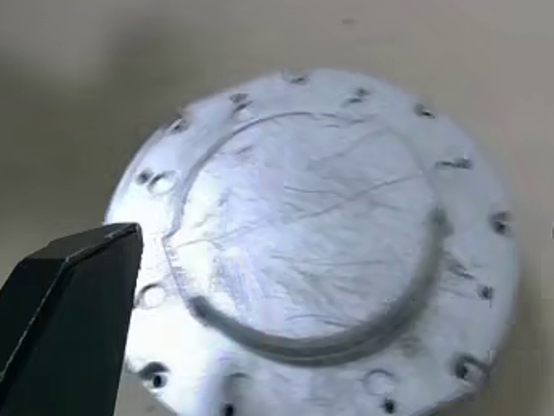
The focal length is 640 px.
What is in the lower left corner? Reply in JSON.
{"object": "black gripper finger"}
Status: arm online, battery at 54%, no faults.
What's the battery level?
54%
whats closer to the camera the spot at (x=167, y=375) or the spot at (x=61, y=270)
spot at (x=61, y=270)
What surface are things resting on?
A plain beige or greyish surface.
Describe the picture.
A scratched, round, silvery metal plate with holes around its rim lies on a plain beige surface, with a dark gripper finger at the left edge.
Calculate the distance from the lid at (x=317, y=251) to the spot at (x=137, y=198). Measure in cm. Number only.
4.6
